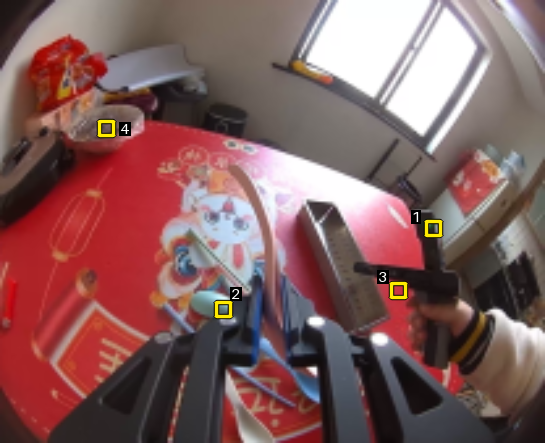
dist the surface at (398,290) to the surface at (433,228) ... 28.1 cm
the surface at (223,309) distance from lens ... 25.1 cm
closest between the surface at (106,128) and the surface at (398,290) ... the surface at (106,128)
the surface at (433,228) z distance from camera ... 20.6 cm
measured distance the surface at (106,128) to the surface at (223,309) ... 43.9 cm
